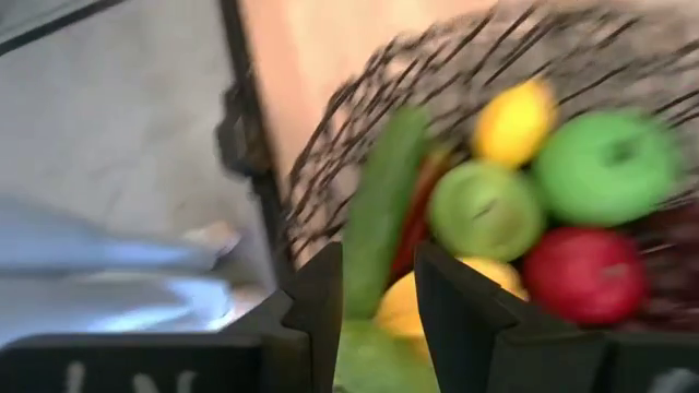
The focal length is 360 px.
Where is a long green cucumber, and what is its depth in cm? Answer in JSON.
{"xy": [379, 203], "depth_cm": 24.8}
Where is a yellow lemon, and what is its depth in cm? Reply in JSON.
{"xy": [516, 121], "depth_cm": 25.1}
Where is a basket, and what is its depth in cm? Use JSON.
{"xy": [613, 52], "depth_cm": 30.4}
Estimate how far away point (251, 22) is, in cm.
39.9
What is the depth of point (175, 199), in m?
1.34
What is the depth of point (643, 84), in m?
0.29
